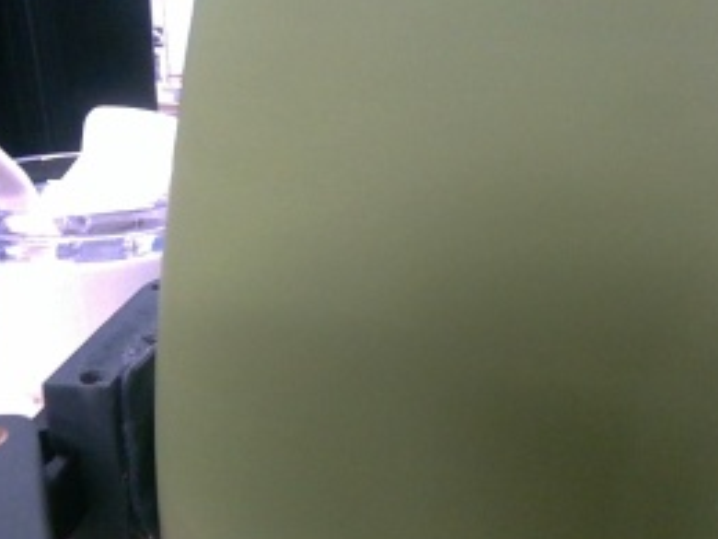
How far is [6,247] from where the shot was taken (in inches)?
7.71

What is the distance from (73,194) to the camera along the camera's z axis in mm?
213

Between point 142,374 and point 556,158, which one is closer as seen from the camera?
point 556,158

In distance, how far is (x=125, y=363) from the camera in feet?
0.249

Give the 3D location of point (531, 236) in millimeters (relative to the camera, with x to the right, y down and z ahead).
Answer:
(15, -3, 52)

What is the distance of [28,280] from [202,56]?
0.167 metres

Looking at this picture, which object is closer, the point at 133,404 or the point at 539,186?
the point at 539,186

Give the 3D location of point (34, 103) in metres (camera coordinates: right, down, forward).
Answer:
(-0.706, -0.361, 1.310)

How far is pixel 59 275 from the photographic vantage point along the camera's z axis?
0.637 feet

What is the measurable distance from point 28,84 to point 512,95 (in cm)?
149.2

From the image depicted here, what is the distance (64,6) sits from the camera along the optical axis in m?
1.284

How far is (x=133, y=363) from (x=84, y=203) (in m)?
0.152

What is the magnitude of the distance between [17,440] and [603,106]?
7.0 cm

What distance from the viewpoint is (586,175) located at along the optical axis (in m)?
0.051

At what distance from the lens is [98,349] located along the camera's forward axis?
7.9cm

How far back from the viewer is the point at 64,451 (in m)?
0.073

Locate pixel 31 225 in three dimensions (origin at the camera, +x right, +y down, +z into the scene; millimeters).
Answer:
(-106, -14, 196)

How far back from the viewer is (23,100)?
4.317 ft

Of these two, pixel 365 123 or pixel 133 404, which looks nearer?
pixel 365 123

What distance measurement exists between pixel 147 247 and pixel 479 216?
17.3 centimetres
